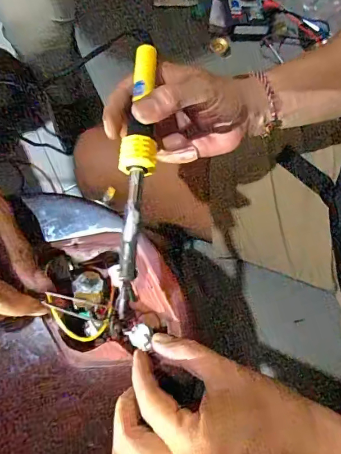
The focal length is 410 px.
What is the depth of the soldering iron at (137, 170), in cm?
28.8
